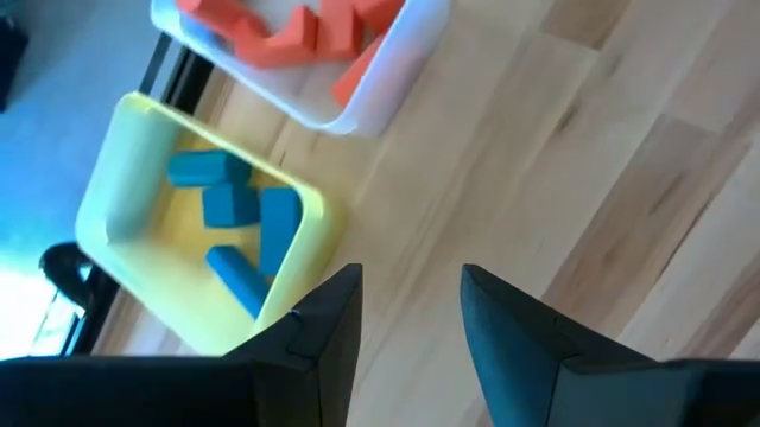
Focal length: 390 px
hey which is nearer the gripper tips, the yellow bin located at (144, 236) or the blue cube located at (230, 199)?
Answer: the blue cube
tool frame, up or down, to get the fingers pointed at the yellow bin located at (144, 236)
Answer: down
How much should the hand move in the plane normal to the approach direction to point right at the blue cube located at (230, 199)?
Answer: 12.2 cm left, then 2.9 cm down
